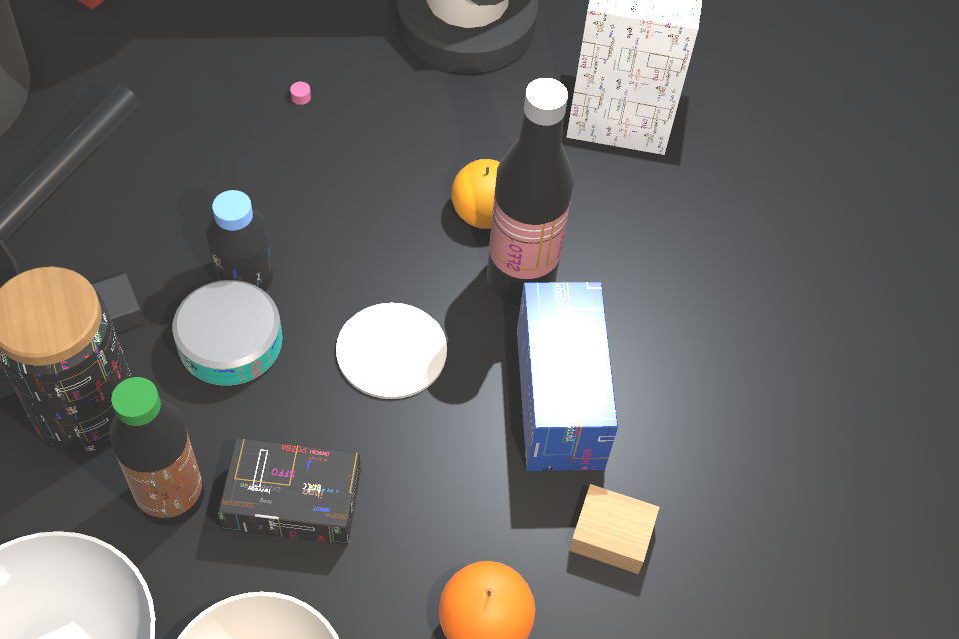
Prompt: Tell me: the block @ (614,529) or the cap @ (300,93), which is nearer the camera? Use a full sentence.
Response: Of the block @ (614,529) and the cap @ (300,93), the camera is closer to the block.

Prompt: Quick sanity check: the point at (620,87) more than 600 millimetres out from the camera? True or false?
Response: True

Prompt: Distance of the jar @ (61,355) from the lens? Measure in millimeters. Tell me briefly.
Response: The jar @ (61,355) sits 881 millimetres from the camera.

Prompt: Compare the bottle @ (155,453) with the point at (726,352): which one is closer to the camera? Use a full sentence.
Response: Of the two, the bottle @ (155,453) and the point at (726,352), the one nearest the camera is the bottle @ (155,453).

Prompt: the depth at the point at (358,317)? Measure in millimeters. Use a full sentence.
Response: From the lens, the point at (358,317) is about 1071 millimetres away.

